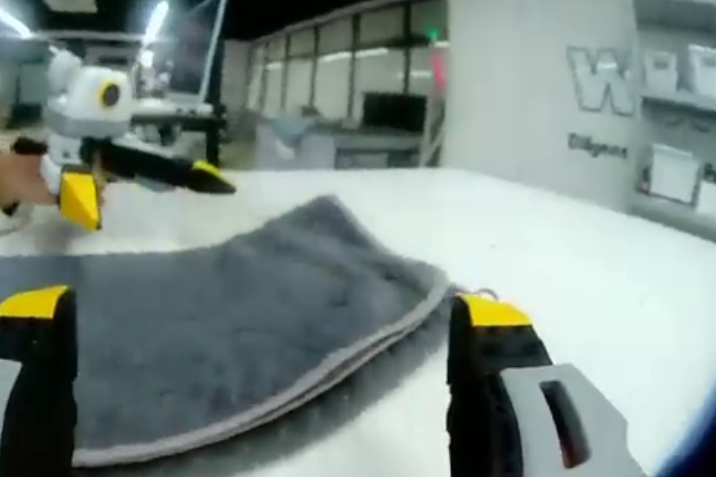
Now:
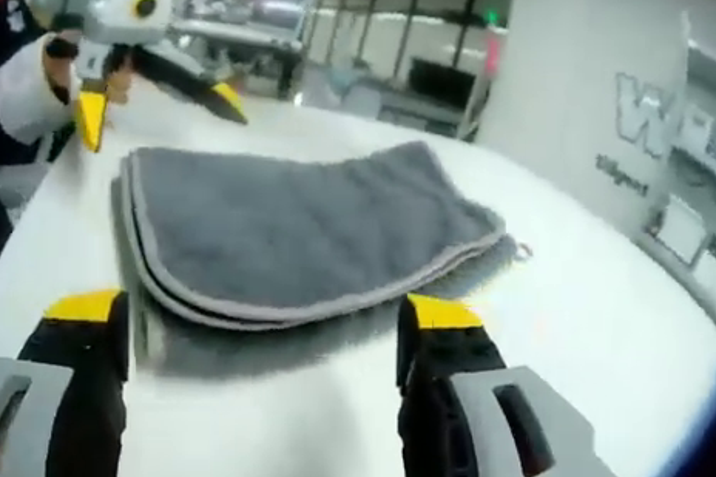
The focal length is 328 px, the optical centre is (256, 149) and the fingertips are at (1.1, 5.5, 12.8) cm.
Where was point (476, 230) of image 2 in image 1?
[399, 303]
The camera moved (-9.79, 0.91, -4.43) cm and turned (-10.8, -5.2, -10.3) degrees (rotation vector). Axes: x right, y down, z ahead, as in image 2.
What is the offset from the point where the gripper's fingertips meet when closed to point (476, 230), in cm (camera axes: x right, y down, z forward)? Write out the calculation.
In image 1: (399, 303)
Lens distortion: too large to triangulate
Depth by eye ≈ 22.8 cm
Right of the camera ≈ 18.7 cm
Down from the camera ≈ 7.0 cm
Offset = (right, down, depth) - fingertips = (18.7, 7.0, 22.8) - (1.1, 5.5, 12.8) = (17.6, 1.5, 10.0) cm
Between the fingers? no
